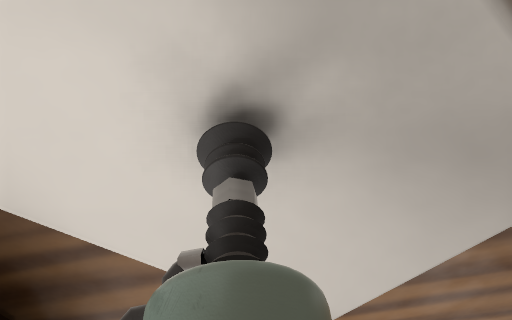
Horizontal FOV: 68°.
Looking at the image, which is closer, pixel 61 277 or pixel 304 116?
pixel 304 116

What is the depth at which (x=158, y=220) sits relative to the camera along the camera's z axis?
0.526 ft

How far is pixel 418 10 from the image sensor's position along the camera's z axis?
0.11 meters

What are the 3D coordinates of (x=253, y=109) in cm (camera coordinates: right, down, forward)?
(-0.1, -1.7, 12.6)

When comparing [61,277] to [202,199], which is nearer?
[202,199]

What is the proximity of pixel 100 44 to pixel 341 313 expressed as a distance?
196mm

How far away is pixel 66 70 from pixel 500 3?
12.8 cm

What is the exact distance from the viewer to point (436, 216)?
16.9 cm

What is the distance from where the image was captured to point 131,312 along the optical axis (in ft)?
0.28

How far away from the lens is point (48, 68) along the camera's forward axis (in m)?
0.11

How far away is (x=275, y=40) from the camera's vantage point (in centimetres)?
11.0

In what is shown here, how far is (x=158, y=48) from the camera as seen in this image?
11.0cm

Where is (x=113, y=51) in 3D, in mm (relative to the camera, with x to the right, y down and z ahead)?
(-42, -32, 110)

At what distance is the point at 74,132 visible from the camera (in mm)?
128

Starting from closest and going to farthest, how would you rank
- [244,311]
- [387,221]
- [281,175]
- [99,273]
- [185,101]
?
[244,311] → [185,101] → [281,175] → [387,221] → [99,273]

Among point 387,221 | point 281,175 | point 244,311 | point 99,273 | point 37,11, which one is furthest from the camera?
point 99,273

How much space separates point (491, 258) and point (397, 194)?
153 mm

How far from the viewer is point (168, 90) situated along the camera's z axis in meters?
0.12

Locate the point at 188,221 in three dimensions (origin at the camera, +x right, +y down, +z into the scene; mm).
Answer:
(-29, 26, 162)

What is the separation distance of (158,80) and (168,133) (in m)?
0.02

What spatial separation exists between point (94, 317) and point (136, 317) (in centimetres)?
23.4

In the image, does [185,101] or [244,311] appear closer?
[244,311]

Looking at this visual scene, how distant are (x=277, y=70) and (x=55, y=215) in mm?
109
